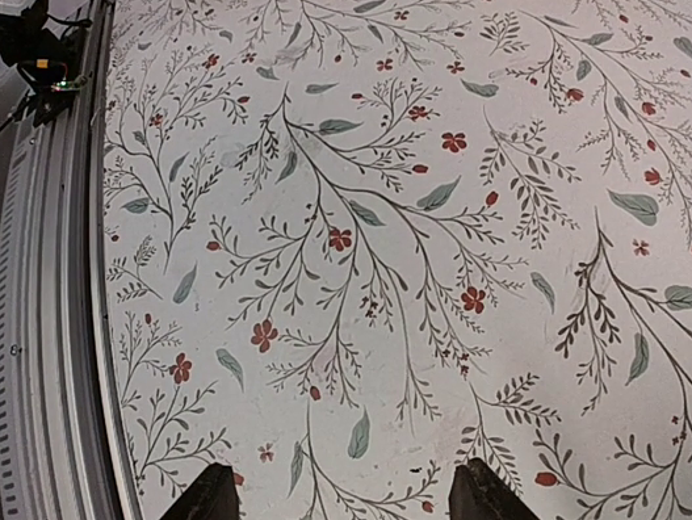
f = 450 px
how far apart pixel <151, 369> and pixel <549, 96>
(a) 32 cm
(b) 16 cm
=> (a) 32 cm
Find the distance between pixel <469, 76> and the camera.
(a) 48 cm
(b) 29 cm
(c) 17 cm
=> (b) 29 cm
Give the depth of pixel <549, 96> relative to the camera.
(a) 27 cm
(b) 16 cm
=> (a) 27 cm
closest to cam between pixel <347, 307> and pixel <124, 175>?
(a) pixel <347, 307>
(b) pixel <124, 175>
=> (a) pixel <347, 307>
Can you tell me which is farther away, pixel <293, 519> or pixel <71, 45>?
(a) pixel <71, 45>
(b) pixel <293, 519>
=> (a) pixel <71, 45>
